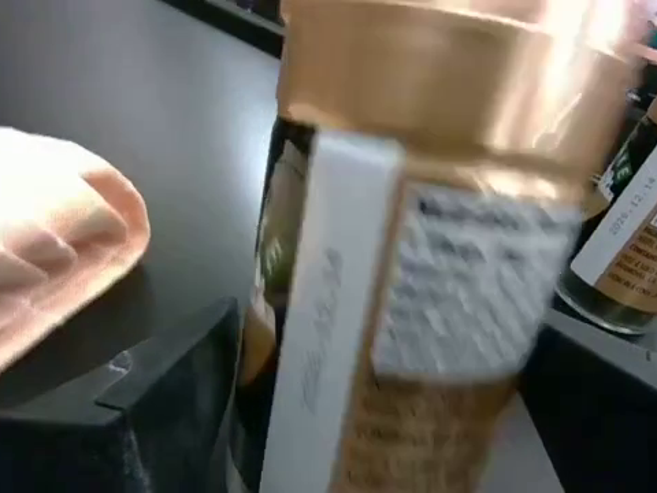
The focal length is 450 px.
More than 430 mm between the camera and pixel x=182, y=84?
No.

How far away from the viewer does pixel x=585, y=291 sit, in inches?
8.1 in.

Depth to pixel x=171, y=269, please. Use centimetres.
17.1 cm.

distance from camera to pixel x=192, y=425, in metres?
0.080 m.

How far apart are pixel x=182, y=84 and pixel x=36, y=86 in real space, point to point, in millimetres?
91 mm.

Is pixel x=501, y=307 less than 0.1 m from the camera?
Yes.

